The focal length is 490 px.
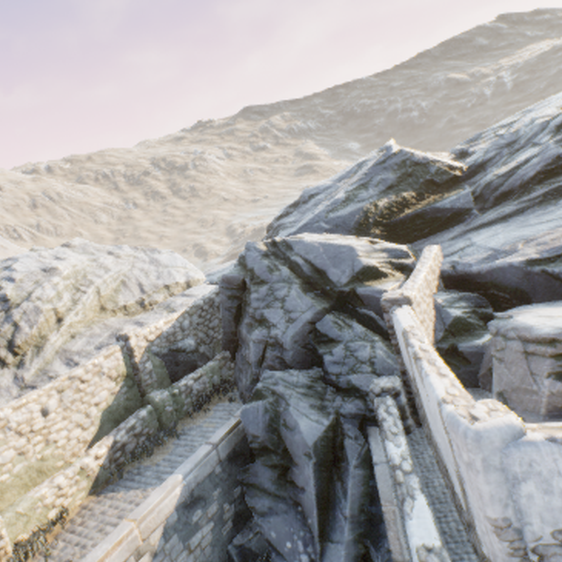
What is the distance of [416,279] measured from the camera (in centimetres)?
1454

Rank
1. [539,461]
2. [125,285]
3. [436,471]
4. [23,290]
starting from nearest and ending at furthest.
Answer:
1. [539,461]
2. [436,471]
3. [23,290]
4. [125,285]

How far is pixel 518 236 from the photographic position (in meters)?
16.2

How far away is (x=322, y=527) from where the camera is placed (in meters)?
13.6

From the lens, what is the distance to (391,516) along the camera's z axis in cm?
1045

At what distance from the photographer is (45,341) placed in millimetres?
18961

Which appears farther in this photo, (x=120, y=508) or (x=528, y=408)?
(x=120, y=508)

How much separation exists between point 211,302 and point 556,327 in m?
12.4

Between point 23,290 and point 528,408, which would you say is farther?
point 23,290

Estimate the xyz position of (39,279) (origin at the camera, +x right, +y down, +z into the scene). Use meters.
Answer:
(-11.56, -0.07, 22.27)

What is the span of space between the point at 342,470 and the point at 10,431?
8.57 metres

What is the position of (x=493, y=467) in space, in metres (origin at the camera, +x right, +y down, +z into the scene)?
(2.41, 2.12, 6.58)

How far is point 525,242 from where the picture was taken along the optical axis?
15.4 metres

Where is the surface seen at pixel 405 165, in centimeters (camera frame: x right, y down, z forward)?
(524, -509, 2179)

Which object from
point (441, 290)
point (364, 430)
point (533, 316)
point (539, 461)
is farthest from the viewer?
point (441, 290)

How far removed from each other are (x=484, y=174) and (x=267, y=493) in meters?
15.4

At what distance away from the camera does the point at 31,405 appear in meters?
13.1

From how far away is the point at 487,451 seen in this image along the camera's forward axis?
21.4ft

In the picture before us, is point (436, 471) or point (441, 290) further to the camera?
point (441, 290)

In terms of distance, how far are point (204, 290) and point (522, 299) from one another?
42.5 feet

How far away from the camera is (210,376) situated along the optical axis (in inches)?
718

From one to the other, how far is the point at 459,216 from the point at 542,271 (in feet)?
20.6

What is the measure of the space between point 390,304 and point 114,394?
8.97 meters
